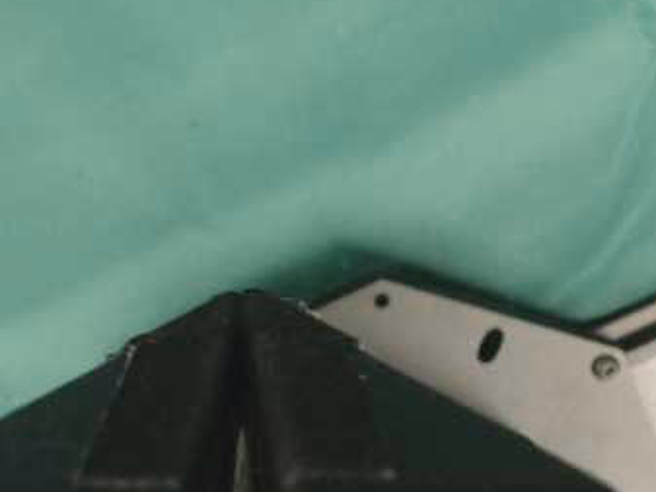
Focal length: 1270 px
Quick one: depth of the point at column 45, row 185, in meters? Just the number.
0.358

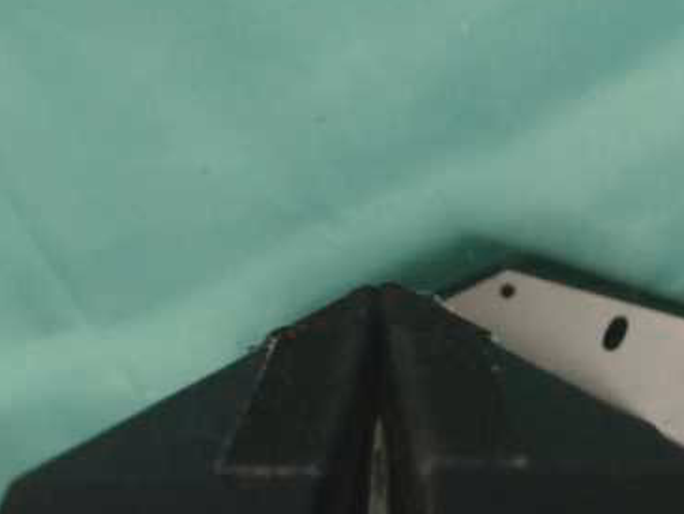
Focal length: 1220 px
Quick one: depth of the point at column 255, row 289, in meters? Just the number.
0.147

